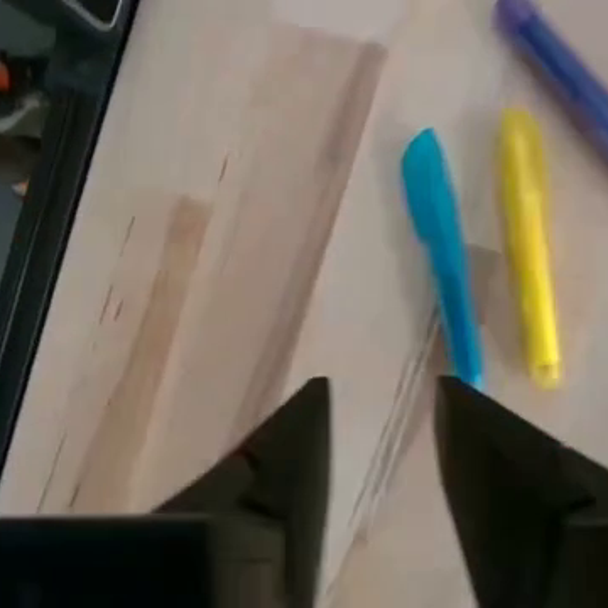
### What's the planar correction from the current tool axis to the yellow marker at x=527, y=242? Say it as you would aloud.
right fifty-two millimetres and up thirteen millimetres

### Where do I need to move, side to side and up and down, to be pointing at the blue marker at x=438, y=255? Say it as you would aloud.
right twenty-four millimetres and up seven millimetres

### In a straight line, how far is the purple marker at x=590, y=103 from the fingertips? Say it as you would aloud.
one hundred twenty-six millimetres

